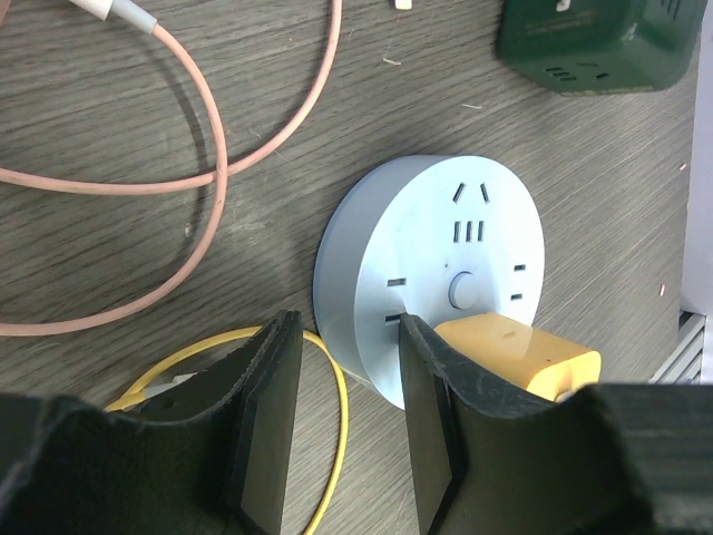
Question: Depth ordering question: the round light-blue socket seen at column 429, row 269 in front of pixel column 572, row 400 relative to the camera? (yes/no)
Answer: No.

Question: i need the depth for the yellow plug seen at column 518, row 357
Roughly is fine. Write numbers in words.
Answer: Five inches.

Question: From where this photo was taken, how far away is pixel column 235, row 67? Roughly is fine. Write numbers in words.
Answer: Five inches.

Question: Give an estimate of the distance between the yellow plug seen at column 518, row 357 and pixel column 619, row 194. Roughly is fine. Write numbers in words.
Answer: Eight inches.

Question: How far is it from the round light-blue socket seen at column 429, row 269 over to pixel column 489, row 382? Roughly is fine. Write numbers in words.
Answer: Three inches.

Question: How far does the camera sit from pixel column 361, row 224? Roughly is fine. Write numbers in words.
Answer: Six inches.

